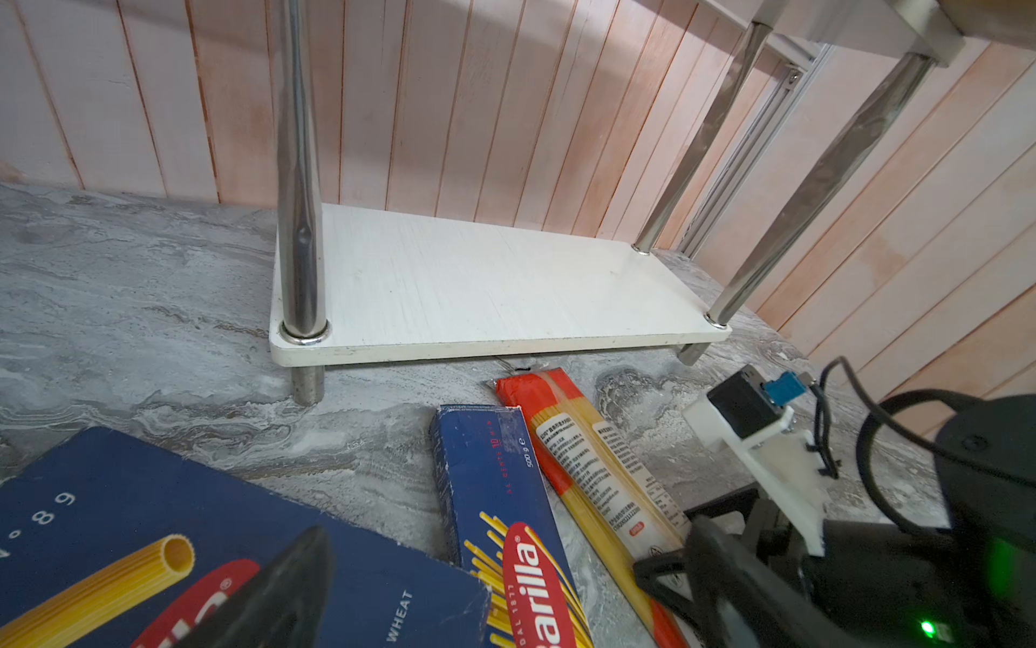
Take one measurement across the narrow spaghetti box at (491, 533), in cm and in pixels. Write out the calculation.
Real size ≈ 6.8 cm
Edge pixels: (448, 547), (553, 515)
Size in pixels = √((553 - 448)² + (547 - 515)²) = 110 px
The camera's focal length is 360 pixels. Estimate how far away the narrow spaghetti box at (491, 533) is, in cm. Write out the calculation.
Distance from the camera = focal length × real size / size in pixels = 360 × 6.8 / 110 = 22.3 cm
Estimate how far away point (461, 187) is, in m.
0.578
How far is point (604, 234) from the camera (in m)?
0.773
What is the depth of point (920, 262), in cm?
57.7
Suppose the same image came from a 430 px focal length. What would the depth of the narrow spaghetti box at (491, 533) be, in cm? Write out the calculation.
Distance from the camera = focal length × real size / size in pixels = 430 × 6.8 / 110 = 26.6 cm
